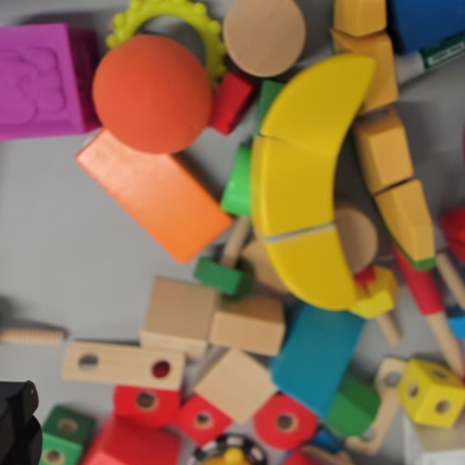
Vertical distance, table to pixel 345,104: 7 centimeters
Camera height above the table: 35 centimeters
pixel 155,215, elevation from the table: 2 centimeters
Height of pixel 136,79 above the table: 7 centimeters
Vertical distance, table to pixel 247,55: 4 centimeters
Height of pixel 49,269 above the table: 0 centimeters
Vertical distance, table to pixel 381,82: 5 centimeters
